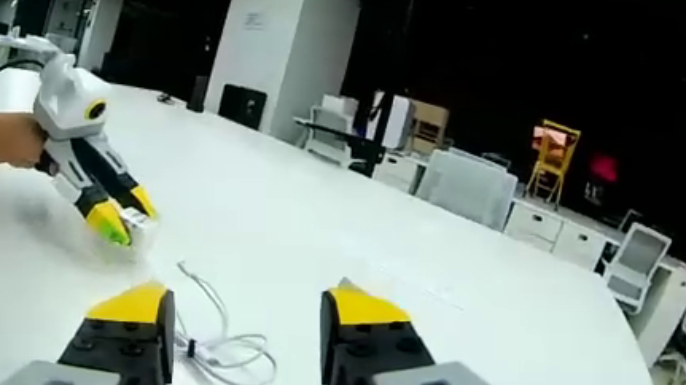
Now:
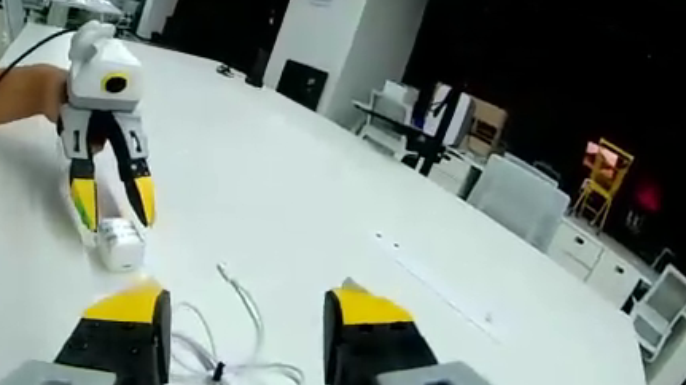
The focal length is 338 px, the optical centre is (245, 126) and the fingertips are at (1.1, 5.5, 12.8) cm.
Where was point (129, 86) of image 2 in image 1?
[106, 110]
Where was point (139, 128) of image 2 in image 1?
[110, 147]
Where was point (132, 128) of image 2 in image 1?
[105, 148]
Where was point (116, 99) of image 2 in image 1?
[92, 124]
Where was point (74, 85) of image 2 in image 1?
[55, 118]
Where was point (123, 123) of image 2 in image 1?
[96, 145]
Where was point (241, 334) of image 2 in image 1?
[208, 320]
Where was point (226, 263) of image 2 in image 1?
[185, 261]
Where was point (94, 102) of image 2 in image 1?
[72, 132]
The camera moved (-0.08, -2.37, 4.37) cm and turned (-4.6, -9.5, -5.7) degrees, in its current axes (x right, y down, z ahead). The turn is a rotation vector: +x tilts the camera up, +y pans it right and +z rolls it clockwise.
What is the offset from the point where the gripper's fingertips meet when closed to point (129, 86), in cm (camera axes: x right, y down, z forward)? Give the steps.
In image 1: (106, 110)
Lens distortion: too large to triangulate
Depth ~ 32.3 cm
Right of the camera ~ -11.6 cm
Down from the camera ~ -4.0 cm
Offset = (right, down, depth) - fingertips = (-11.6, -4.0, 32.3) - (1.1, 5.5, 12.8) = (-12.7, -9.5, 19.5) cm
Would closing now pinch that exact spot? no
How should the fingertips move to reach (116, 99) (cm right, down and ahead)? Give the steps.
In image 1: (92, 124)
Lens distortion: too large to triangulate
Depth ~ 32.9 cm
Right of the camera ~ -13.2 cm
Down from the camera ~ -2.8 cm
Offset = (right, down, depth) - fingertips = (-13.2, -2.8, 32.9) - (1.1, 5.5, 12.8) = (-14.3, -8.3, 20.1) cm
Would closing now pinch that exact spot? no
